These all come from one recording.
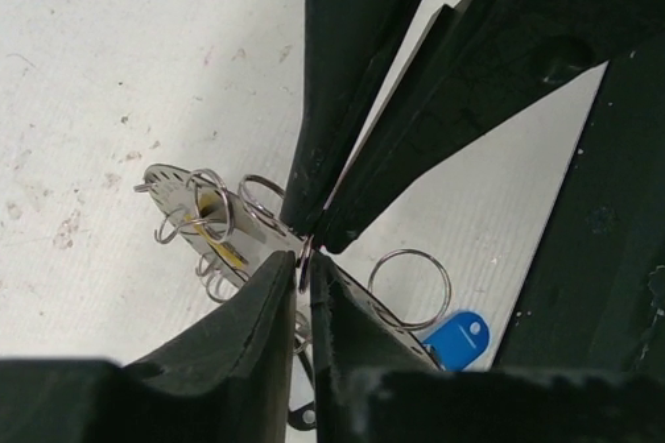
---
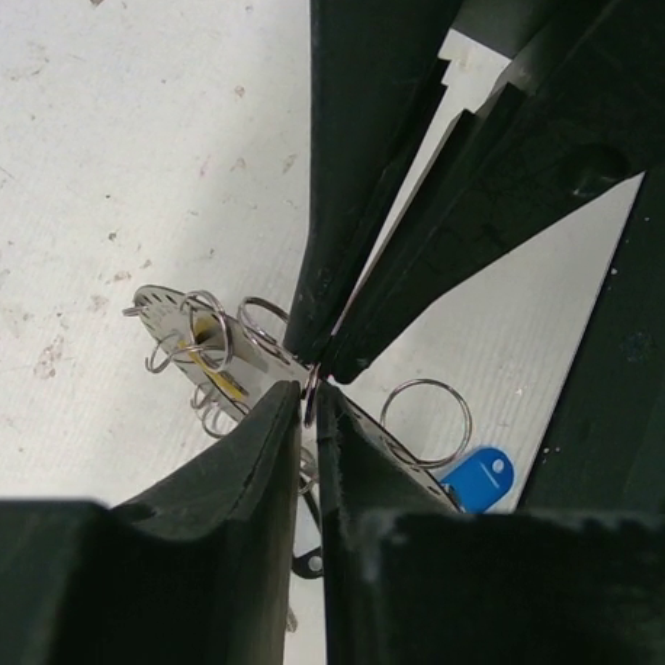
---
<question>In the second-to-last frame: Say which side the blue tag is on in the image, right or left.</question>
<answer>right</answer>
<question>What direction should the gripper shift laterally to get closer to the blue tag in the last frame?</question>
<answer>right</answer>
